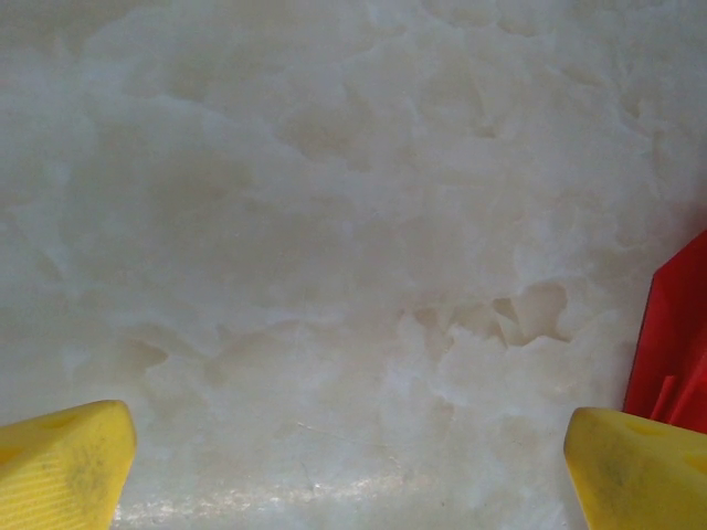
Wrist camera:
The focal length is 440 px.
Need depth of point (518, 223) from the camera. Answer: 17.8 centimeters
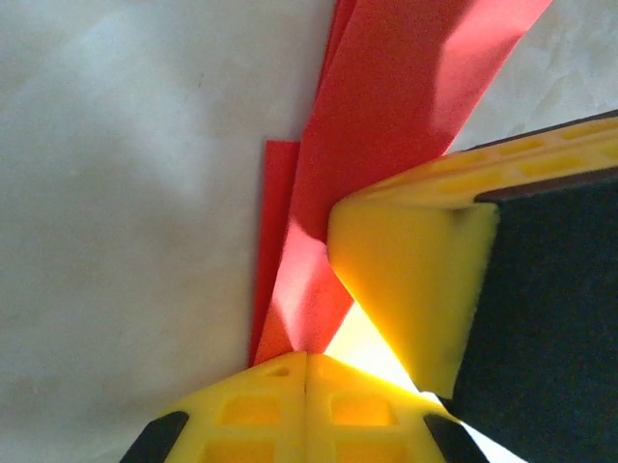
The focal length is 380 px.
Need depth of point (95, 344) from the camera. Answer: 6.5 centimeters
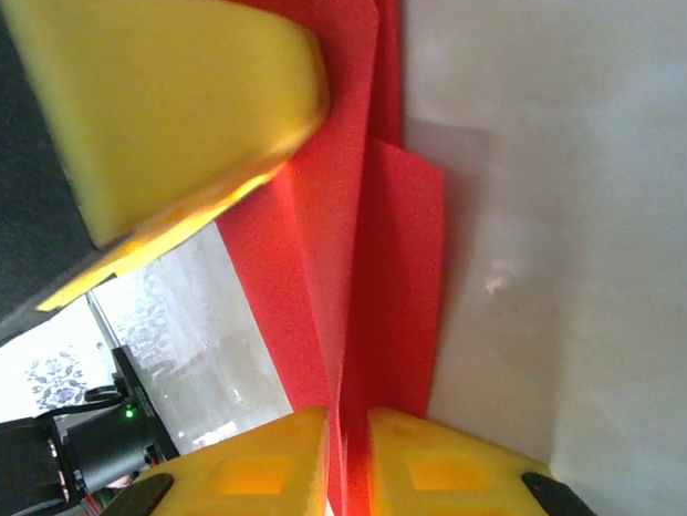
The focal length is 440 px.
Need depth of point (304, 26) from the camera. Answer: 7.4 centimeters
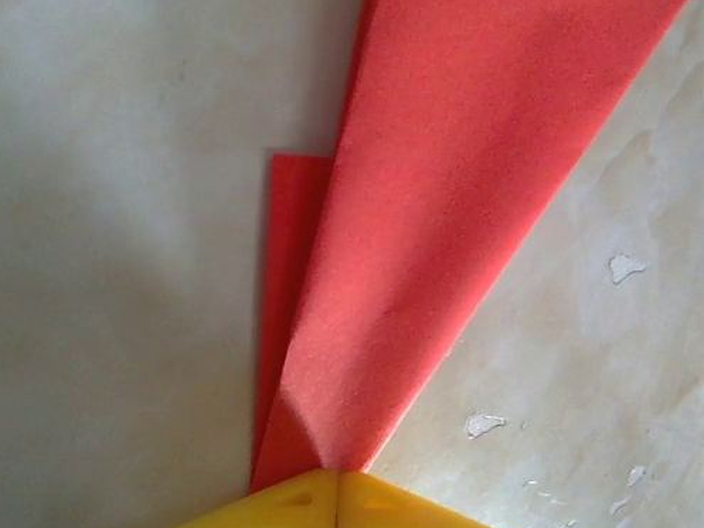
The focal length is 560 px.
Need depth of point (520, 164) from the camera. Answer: 9.6 centimeters
